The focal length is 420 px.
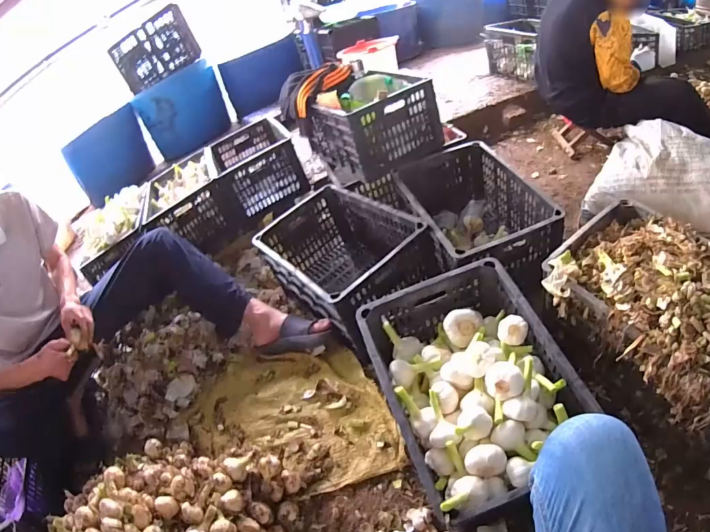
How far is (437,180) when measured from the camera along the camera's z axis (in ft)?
4.11

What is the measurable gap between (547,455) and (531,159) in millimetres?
1367

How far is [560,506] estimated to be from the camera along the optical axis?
37.2cm

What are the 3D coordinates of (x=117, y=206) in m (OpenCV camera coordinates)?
(-0.979, -0.246, 1.501)

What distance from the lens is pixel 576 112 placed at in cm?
128.9

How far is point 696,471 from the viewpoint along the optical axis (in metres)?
0.55

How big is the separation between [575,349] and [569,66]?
104.1cm

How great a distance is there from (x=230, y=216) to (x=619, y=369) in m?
1.33

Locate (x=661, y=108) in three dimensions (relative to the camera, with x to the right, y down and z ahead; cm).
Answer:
(112.8, -63.4, 119.9)

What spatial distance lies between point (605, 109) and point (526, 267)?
0.80 metres

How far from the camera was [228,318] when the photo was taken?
120.7cm

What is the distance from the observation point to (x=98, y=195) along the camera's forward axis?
259.4 centimetres

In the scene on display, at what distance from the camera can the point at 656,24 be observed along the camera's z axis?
74.01 inches

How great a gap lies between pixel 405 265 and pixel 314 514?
0.60 meters

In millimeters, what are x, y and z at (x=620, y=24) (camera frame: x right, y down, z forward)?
(836, -845, 1027)

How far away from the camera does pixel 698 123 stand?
1.22 metres

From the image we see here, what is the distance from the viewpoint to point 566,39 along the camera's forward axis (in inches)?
46.61
